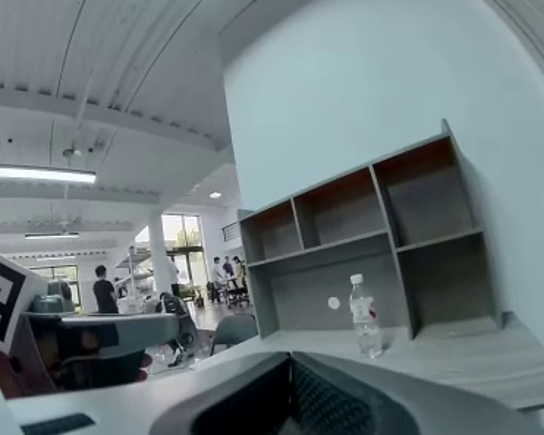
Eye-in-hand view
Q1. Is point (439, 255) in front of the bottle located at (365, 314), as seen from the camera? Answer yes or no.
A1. no

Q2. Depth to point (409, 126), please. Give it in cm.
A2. 67 centimeters

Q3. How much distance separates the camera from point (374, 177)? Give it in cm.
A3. 62 centimeters

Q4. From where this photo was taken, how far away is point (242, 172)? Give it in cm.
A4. 118 centimeters

